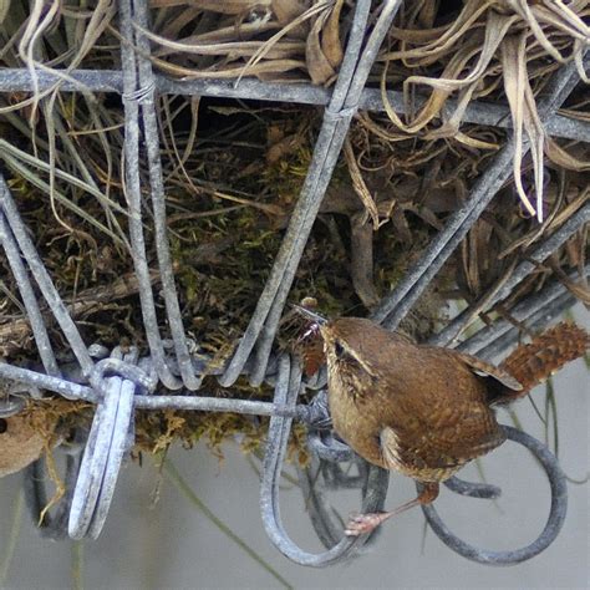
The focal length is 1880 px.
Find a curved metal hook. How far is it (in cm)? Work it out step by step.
Location: (275, 467)
Edges: (280, 357), (327, 564)
Size in pixels = √((327 − 280)² + (564 − 357)²) = 212 px
True size ≈ 6.0 cm
Distance = focal length × true size ÷ size in pixels = 1880 × 6.0 ÷ 212 = 53.2 cm
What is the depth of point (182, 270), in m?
0.538
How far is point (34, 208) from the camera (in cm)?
53.2
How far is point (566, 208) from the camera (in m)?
0.527
